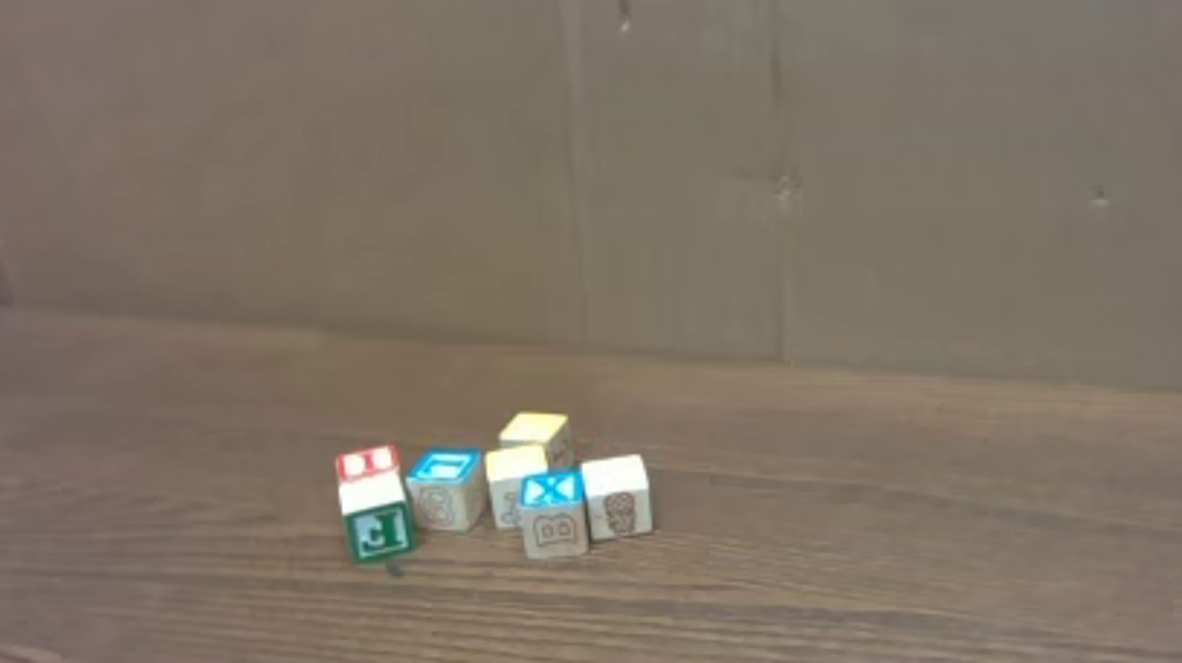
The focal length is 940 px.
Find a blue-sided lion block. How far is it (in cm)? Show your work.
Position in the image: (551, 499)
Opposite edges: (553, 473), (553, 557)
Span in the image = 557 - 473 = 84 px
Real span ~ 4.0 cm
Depth = focal length * real span / span in the image = 940 * 4.0 / 84 = 44.8 cm
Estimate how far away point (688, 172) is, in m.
0.63
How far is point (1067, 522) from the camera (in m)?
0.46
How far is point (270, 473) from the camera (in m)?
0.55
